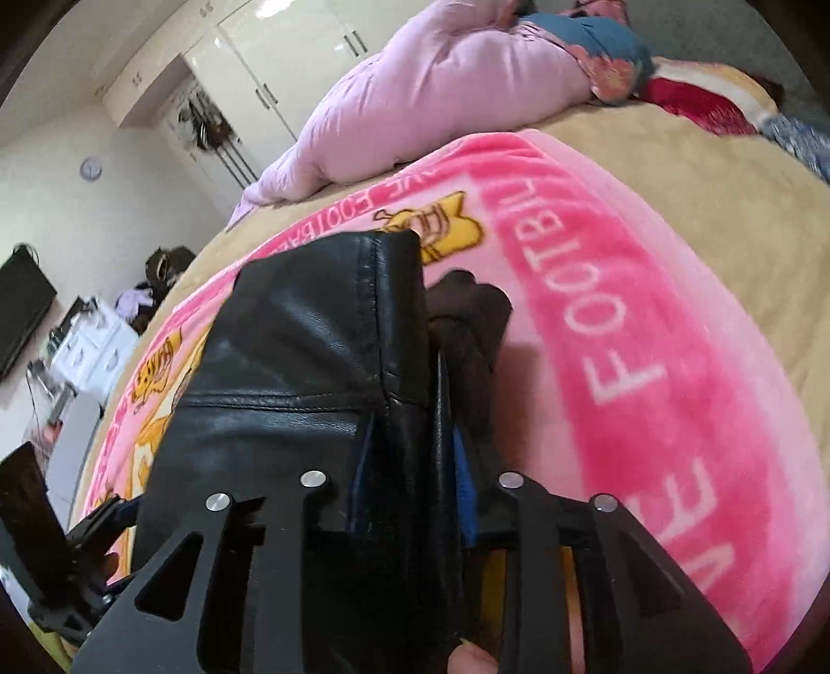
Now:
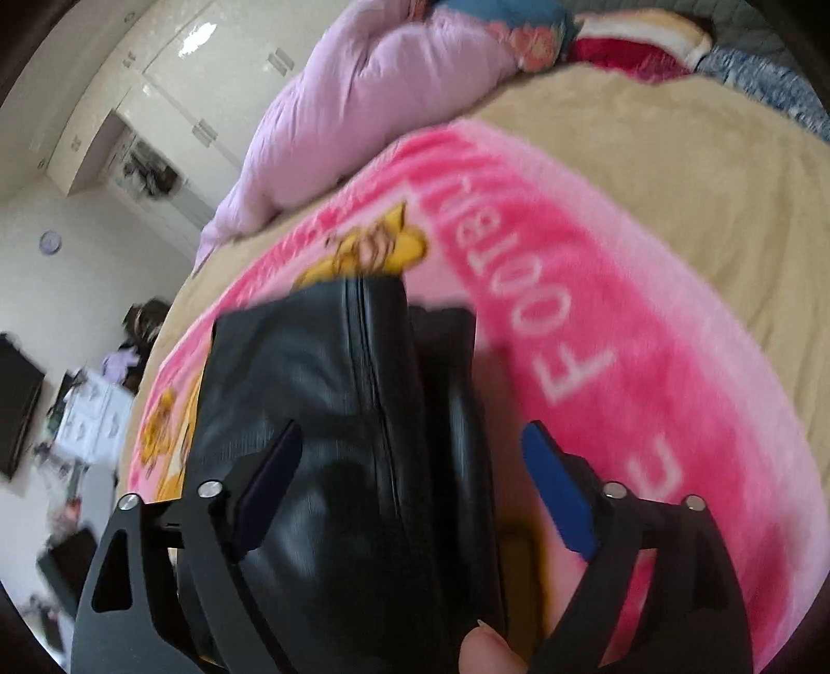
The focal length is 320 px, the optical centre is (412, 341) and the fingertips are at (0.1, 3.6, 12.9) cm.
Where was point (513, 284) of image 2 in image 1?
[568, 285]
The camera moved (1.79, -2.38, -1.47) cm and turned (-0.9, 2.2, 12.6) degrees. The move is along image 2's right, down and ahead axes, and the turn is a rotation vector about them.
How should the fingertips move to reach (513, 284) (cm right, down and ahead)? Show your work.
Same point in image 1: (568, 285)
Lens distortion: too large to triangulate
Depth ≈ 21.9 cm
Right of the camera ≈ 7.2 cm
Down from the camera ≈ -4.1 cm
Offset = (right, down, depth) − fingertips = (7.2, -4.1, 21.9) − (0.1, 3.6, 12.9) = (7.1, -7.7, 9.0) cm
If I closed now, would that point be between the fingertips? no
